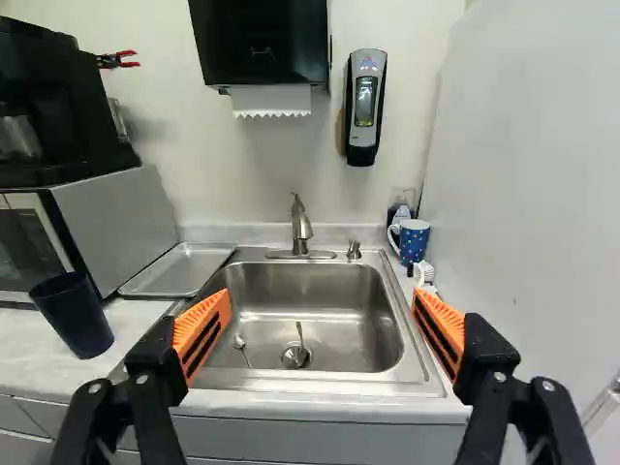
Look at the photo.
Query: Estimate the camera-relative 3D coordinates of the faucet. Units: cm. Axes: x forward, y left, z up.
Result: (61.9, 4.4, 4.1)
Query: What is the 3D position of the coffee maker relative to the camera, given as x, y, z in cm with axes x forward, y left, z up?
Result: (54.3, 63.5, 26.1)
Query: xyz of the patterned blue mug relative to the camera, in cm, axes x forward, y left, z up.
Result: (69.9, -28.6, 3.2)
